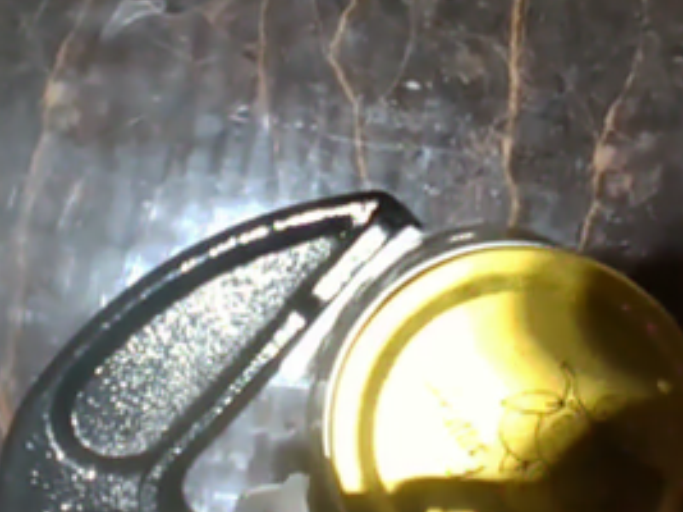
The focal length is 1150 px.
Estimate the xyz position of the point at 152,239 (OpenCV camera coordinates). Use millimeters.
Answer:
(-50, -4, 306)

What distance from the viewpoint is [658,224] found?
301mm

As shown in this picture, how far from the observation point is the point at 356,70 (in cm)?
30.6

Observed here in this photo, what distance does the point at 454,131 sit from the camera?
0.30 meters

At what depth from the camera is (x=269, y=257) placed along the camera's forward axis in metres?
0.29

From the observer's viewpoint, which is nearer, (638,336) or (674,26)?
(638,336)

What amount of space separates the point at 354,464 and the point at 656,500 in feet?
0.18

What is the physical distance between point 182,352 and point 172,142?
0.185 feet

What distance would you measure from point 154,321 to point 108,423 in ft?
0.09

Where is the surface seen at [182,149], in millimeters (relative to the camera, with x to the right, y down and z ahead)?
(-42, -28, 307)

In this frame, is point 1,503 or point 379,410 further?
point 1,503

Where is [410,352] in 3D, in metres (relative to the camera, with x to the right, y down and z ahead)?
(0.013, 0.018, 0.213)

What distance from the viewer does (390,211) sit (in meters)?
0.29

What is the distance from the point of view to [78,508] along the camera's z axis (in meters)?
0.30

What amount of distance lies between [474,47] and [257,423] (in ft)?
0.37

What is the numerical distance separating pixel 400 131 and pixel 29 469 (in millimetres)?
130

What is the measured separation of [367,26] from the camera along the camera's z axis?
0.31m

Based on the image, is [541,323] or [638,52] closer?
[541,323]

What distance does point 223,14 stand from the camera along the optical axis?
0.31 m

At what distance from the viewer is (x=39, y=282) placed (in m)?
0.31

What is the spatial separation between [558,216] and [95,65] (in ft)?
0.42
